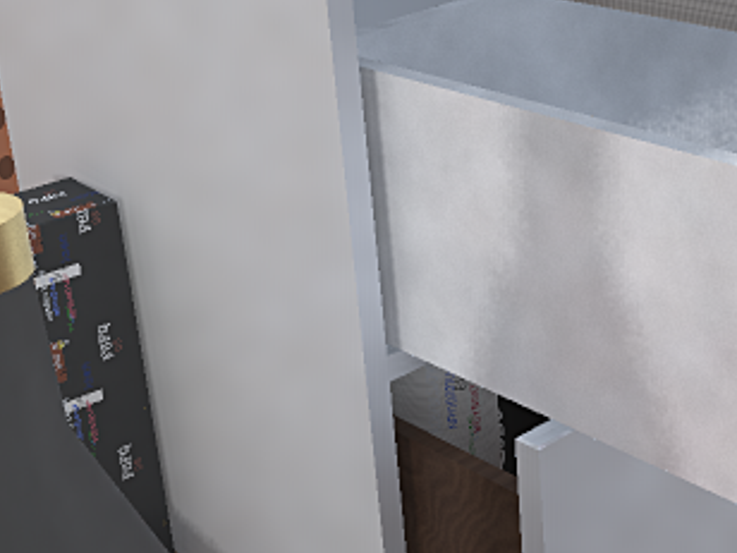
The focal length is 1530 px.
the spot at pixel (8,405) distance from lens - 0.390 m.
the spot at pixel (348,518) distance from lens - 0.636 m.
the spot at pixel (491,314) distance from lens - 0.546 m.
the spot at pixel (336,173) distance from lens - 0.561 m.
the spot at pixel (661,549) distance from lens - 0.613 m.
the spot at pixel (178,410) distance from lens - 0.728 m.
